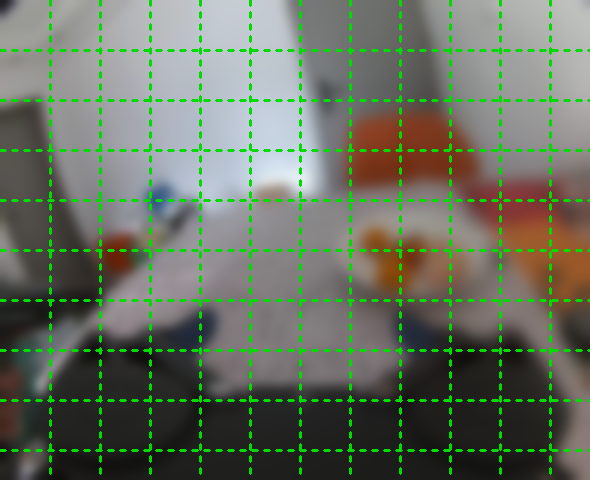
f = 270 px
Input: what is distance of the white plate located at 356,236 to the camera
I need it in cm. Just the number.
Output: 39.8
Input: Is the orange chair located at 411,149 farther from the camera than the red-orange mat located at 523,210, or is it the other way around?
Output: orange chair
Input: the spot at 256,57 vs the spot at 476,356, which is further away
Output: spot at 256,57
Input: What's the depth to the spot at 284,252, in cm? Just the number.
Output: 45.6
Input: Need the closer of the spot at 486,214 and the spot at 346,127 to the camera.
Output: spot at 486,214
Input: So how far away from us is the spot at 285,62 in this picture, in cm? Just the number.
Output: 150.8
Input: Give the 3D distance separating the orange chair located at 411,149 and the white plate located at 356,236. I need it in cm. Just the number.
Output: 62.7
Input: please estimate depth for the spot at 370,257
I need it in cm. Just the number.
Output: 38.0
